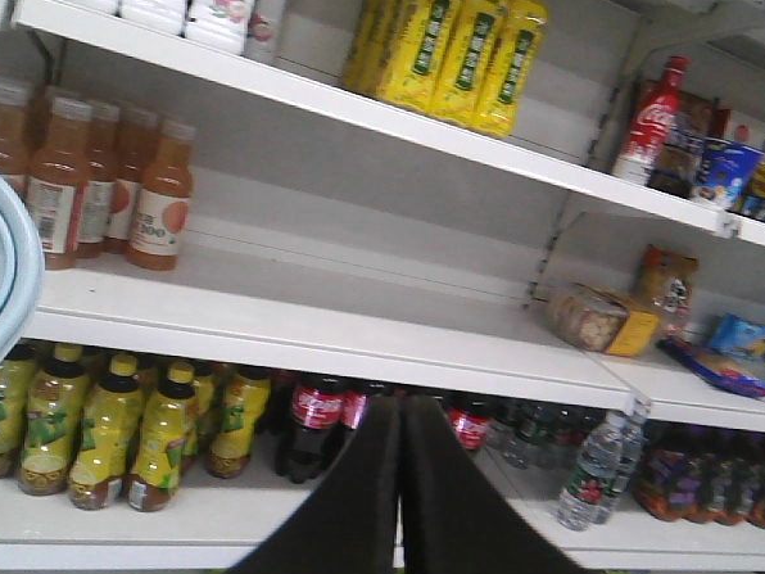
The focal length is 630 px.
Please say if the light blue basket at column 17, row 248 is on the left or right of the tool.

Left.

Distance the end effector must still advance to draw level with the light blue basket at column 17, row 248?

0.135 m.

